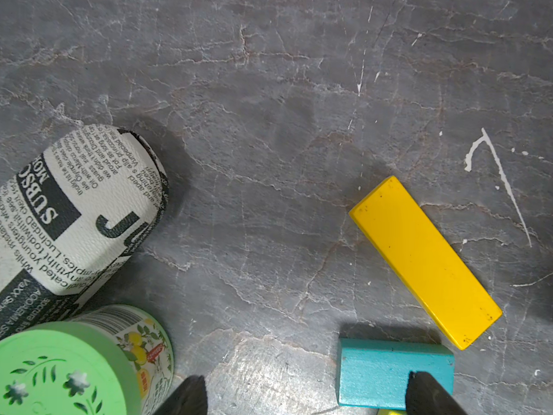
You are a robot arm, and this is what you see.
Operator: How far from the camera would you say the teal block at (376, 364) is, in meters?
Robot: 0.162
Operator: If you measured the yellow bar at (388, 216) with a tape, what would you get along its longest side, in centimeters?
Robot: 9.2
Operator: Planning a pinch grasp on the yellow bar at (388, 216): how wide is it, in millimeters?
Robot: 31
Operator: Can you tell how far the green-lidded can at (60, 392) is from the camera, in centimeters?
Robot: 12.3
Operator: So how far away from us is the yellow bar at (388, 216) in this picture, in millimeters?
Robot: 165
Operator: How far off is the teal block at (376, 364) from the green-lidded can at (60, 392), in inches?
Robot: 5.6
